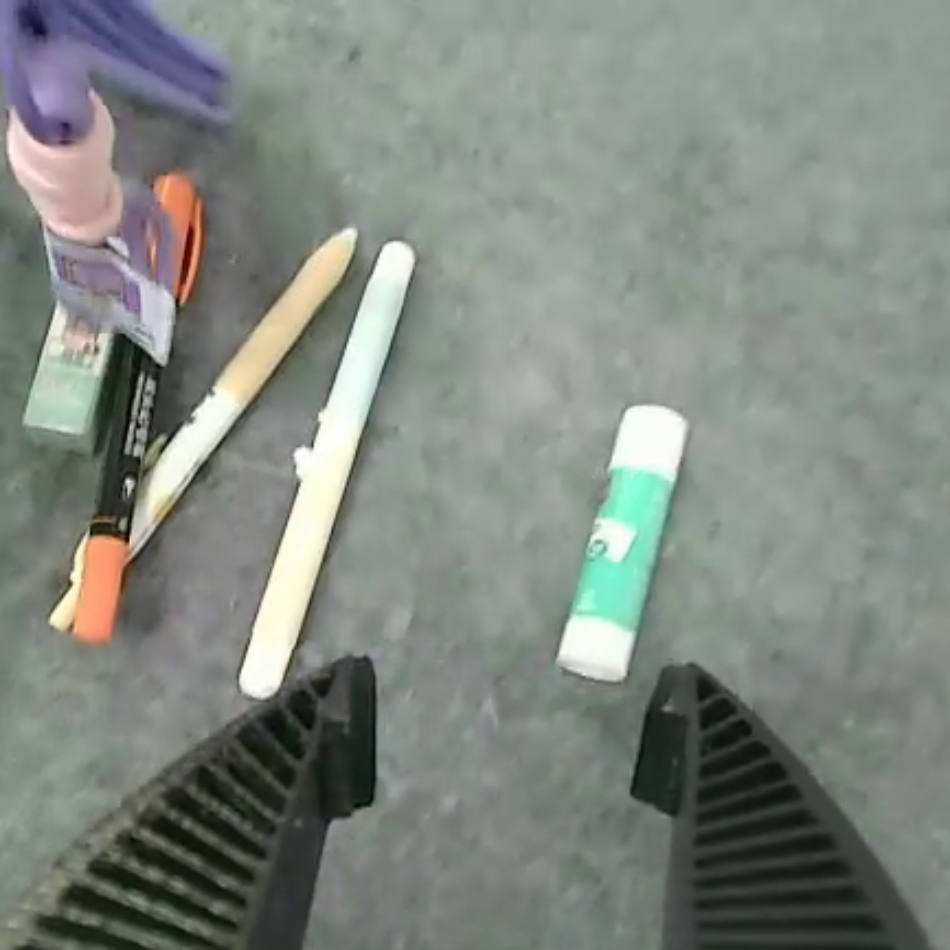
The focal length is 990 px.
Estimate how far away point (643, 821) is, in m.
0.28
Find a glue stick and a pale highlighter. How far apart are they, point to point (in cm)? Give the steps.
Glue stick: at (624, 543), depth ≈ 28.1 cm
Pale highlighter: at (323, 470), depth ≈ 27.7 cm
Gap in the image plane ≈ 8.7 cm
Depth gap = 28.1 − 27.7 = 0.4 cm
Distance = √(gap in the image plane² + depth gap²) = √(8.7² + 0.4²) = 8.7 cm
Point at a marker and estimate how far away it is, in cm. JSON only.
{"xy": [126, 450], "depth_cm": 25.9}
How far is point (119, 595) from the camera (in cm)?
25.1
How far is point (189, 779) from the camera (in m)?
0.11
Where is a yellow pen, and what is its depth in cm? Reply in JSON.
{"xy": [264, 363], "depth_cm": 28.5}
